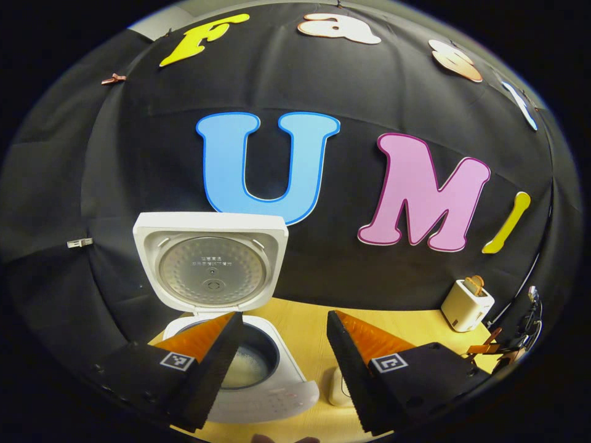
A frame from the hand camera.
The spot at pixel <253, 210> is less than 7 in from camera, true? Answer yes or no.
no
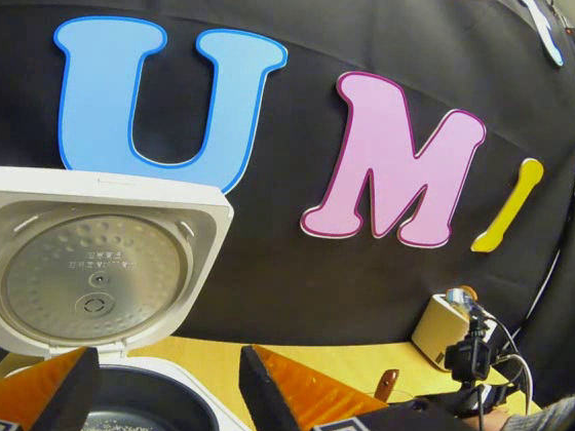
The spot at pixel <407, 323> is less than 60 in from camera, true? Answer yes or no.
yes
